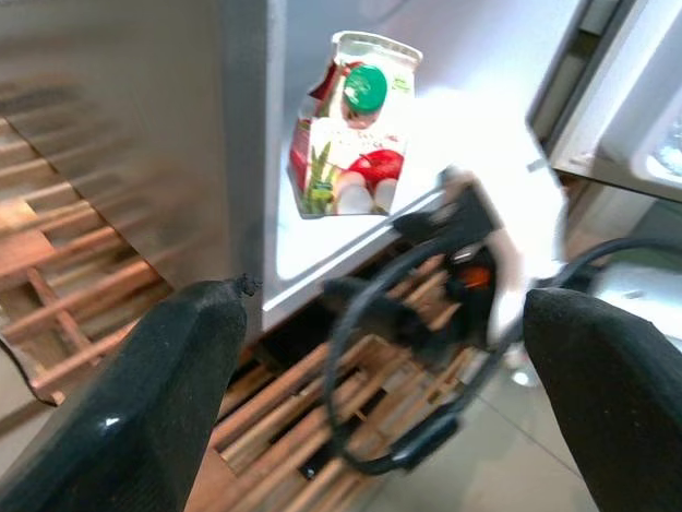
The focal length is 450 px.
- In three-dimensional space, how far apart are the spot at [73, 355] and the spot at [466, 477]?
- Close to 80.5 centimeters.
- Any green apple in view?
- No.
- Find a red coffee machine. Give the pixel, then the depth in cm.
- I can't see the red coffee machine here.
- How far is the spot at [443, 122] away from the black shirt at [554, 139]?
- I can't spot any black shirt.
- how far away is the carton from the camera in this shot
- Estimated at 28.9 centimeters.
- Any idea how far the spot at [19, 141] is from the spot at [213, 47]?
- Roughly 33.7 centimeters.
